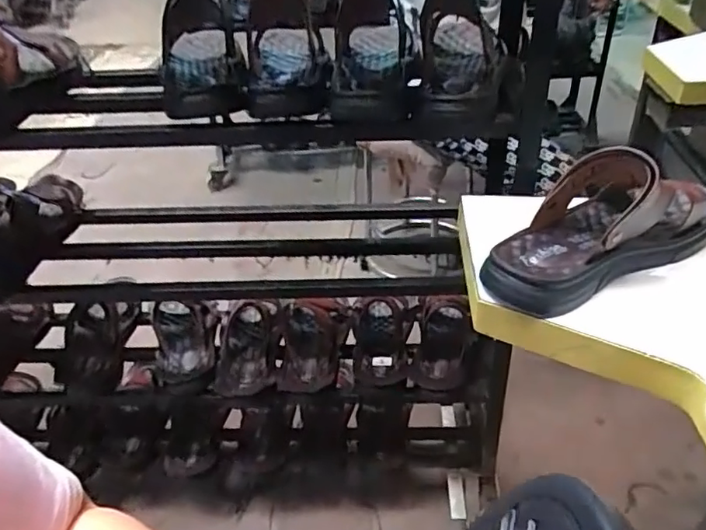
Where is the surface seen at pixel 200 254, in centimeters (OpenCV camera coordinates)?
(-22.9, -1.2, 88.5)

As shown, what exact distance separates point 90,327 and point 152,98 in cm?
49.8

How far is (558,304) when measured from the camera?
0.45 metres

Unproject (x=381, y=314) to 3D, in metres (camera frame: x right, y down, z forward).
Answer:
(0.056, 0.095, 1.044)

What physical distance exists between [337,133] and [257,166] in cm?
172.2

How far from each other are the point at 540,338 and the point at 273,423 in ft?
2.58

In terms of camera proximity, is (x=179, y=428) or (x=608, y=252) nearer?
(x=608, y=252)

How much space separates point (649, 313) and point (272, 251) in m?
0.55

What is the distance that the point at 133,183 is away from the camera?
2181 millimetres

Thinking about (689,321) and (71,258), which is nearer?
(689,321)

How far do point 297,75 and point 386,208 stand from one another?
0.989 ft

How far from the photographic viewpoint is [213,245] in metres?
0.88

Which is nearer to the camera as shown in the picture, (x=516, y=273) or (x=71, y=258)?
(x=516, y=273)

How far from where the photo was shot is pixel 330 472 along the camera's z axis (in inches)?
43.06

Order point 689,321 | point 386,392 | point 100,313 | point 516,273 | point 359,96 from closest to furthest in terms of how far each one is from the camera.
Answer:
point 516,273 < point 689,321 < point 359,96 < point 386,392 < point 100,313

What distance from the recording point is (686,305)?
0.53m

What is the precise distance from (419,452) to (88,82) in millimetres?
840

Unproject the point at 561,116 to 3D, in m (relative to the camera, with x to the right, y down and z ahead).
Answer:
(0.853, -0.594, 2.271)

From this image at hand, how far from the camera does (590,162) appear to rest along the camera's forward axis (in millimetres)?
495

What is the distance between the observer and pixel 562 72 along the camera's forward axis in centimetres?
212.5

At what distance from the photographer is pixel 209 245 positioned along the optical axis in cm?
89.0

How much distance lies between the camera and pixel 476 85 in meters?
0.65

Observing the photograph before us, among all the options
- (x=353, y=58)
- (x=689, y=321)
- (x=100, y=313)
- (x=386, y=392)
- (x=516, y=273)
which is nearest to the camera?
(x=516, y=273)
